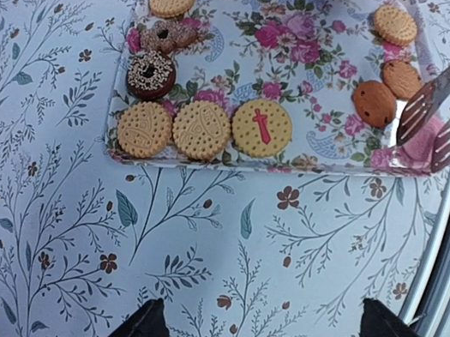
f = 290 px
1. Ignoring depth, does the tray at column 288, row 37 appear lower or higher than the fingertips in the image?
higher
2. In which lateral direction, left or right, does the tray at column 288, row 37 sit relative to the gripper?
right
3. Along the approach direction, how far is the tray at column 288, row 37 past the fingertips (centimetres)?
21.7 cm
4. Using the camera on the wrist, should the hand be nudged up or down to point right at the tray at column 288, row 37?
up
